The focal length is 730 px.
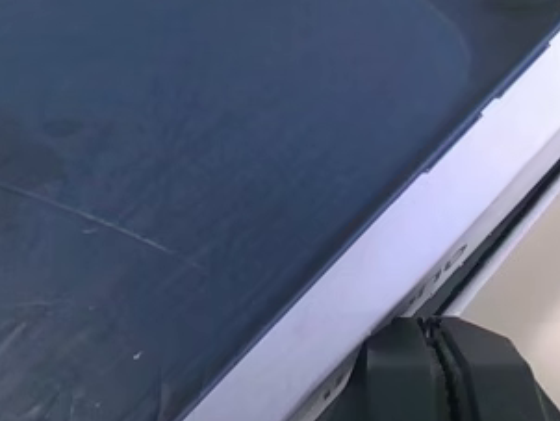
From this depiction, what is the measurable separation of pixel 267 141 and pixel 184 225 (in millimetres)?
15

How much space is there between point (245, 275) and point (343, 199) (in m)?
0.01

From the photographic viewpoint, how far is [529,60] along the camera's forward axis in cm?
9.7

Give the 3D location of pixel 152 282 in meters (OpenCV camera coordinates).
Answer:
(-0.015, 0.009, 0.089)

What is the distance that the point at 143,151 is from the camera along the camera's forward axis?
9.6cm

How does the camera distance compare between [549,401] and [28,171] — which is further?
[28,171]

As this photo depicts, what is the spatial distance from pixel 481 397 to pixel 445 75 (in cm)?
4.5

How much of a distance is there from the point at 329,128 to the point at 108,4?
3.5cm

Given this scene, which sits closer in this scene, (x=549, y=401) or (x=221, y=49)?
(x=549, y=401)

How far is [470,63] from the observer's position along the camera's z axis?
97 millimetres

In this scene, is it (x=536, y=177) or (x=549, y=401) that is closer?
(x=549, y=401)

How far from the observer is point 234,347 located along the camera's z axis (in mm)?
86

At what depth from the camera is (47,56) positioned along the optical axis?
102 mm

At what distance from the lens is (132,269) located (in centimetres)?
9.0

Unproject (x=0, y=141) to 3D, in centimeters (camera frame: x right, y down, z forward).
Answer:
(-3.5, -0.8, 9.8)

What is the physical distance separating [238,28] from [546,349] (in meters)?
0.08

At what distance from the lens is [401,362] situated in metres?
0.08

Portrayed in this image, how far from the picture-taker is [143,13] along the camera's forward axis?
10.4 cm

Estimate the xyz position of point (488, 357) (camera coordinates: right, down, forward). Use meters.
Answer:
(0.023, 0.016, 0.077)

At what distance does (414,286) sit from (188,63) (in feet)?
0.14

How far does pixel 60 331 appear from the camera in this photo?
88 millimetres
